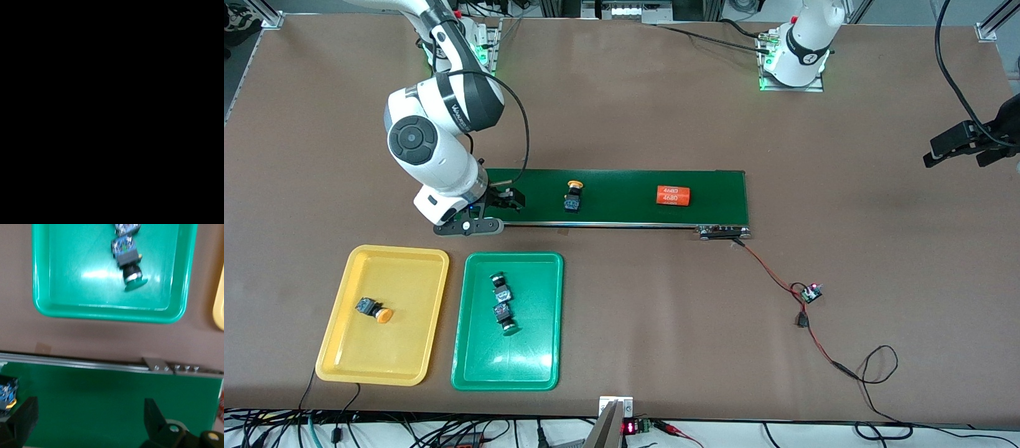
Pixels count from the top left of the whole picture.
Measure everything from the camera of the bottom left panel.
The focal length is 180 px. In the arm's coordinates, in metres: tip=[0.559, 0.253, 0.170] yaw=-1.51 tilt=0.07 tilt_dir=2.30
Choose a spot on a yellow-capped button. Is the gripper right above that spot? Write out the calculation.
Yellow-capped button: at (0, 394)
Where the gripper would land: (100, 365)
Error right in the image: about -0.144 m
Error up in the image: about -0.036 m
Image right, in the arm's axes = (cos(yaw), sin(yaw)) = (cos(-1.51), sin(-1.51)) = (0.061, -0.998)
Image up, in the arm's axes = (-sin(yaw), cos(yaw)) = (0.998, 0.061)
Move = error right * image right + error up * image up = -0.144 * (0.061, -0.998) + (-0.036) * (0.998, 0.061) = (-0.045, 0.142) m
Goal = tip + move = (0.559, 0.253) + (-0.045, 0.142) = (0.514, 0.395) m
Distance to move = sqrt((-0.045)^2 + 0.142^2) = 0.149 m
Lined up (within 0.02 m)? 0.149 >= 0.02, so no
